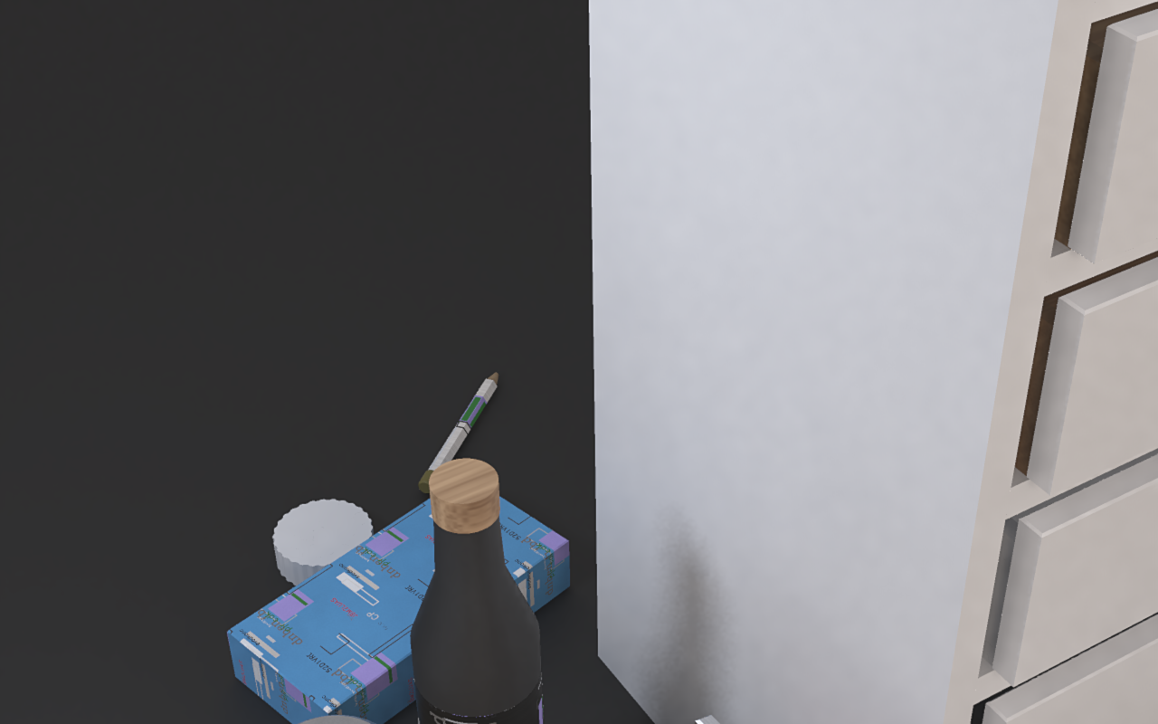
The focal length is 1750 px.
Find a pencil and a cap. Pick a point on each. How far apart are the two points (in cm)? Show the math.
Pencil: at (461, 429), depth: about 113.6 cm
Cap: at (317, 537), depth: about 104.2 cm
Offset across the image: about 9.9 cm
Depth offset = 113.6 - 104.2 = 9.4 cm
Distance = sqrt(offset across the image^2 + depth offset^2) = sqrt(9.9^2 + 9.4^2) = 13.7 cm
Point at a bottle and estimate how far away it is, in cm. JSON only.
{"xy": [473, 613], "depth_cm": 77.8}
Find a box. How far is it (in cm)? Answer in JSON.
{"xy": [371, 617], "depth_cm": 96.2}
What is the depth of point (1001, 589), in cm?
66.9
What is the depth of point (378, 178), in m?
1.409
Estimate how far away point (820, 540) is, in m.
0.726
